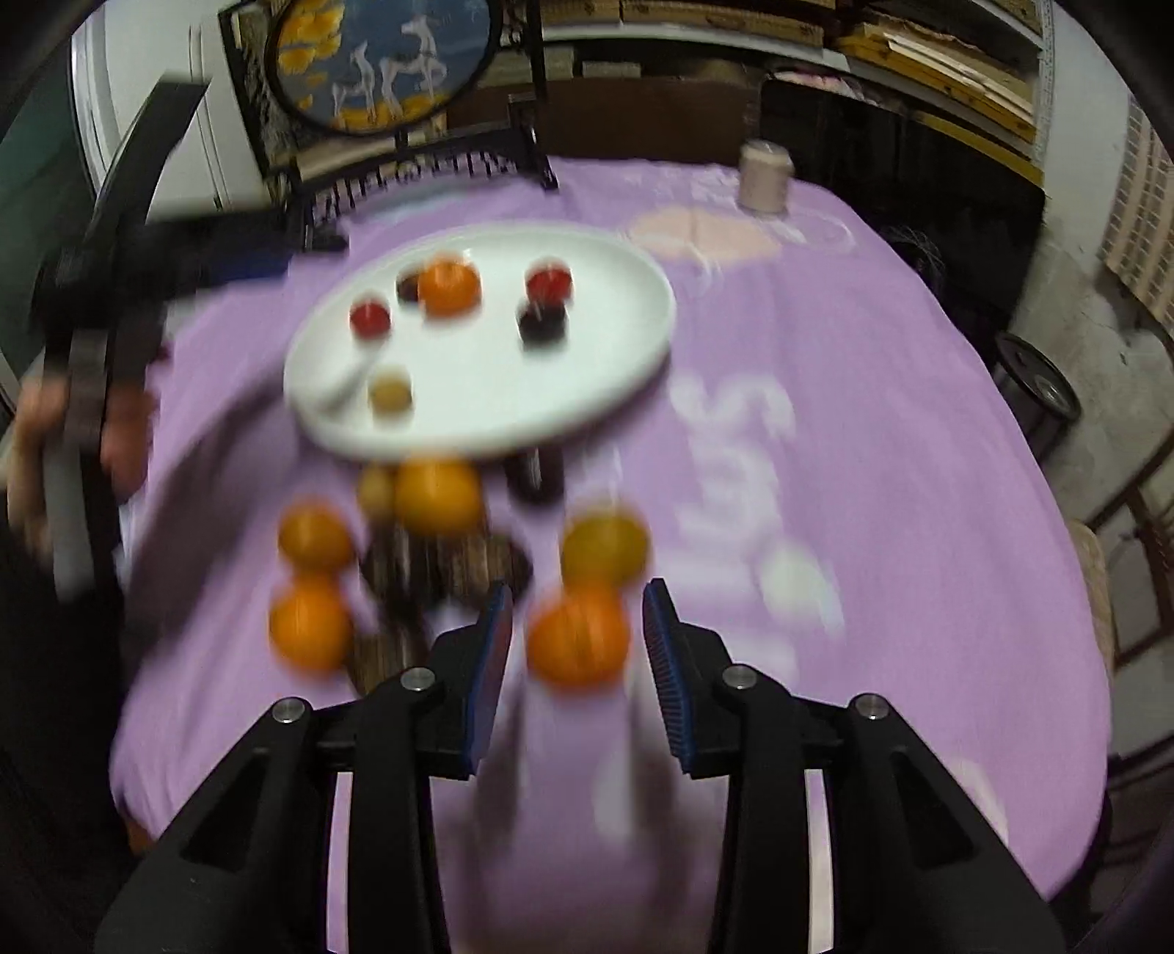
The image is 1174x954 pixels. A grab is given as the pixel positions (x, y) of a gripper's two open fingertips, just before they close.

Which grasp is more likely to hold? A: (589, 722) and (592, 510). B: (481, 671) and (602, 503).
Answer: A

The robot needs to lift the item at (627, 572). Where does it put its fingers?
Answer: [[481, 630], [698, 579]]

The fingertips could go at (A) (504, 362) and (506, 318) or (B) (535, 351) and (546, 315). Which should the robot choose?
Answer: B

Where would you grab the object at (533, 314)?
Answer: [[508, 341], [574, 320]]

